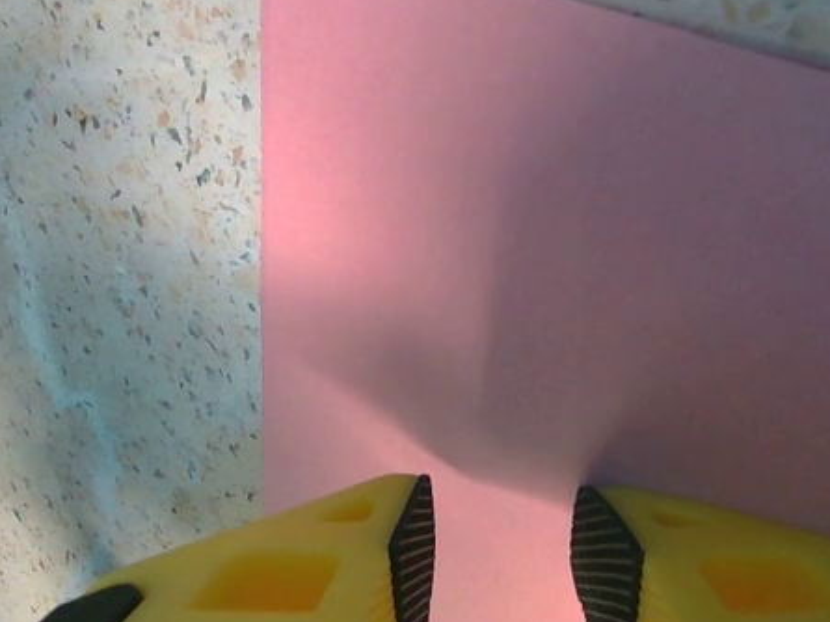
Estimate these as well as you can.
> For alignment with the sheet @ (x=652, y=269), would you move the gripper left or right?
Right.
